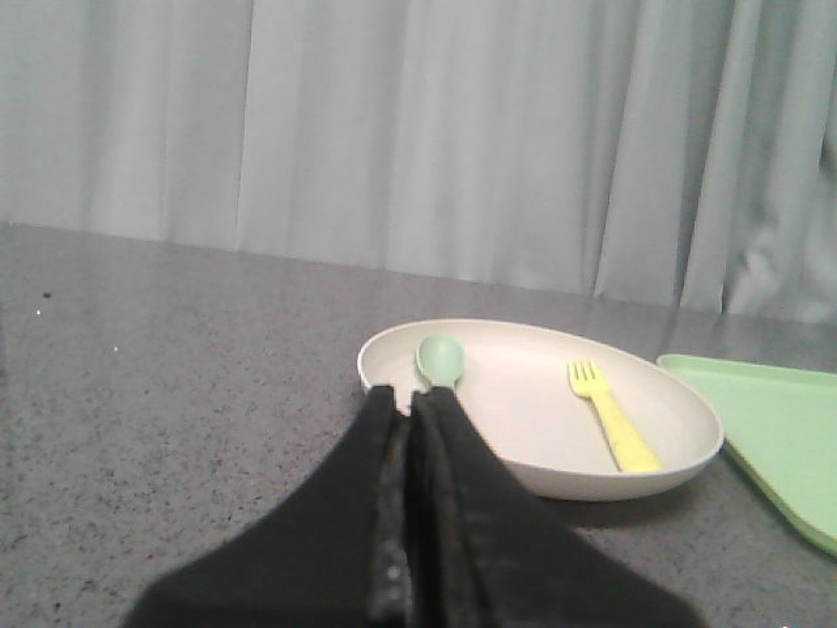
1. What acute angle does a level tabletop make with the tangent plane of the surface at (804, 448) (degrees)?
about 1°
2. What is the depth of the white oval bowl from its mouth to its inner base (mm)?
about 27 millimeters
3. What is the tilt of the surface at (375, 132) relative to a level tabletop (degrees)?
about 89°
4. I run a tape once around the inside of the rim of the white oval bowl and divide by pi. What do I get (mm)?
about 213 millimeters
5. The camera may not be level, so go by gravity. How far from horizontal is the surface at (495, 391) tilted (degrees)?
about 4°
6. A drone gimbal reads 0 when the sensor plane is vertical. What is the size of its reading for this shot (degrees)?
about 17°
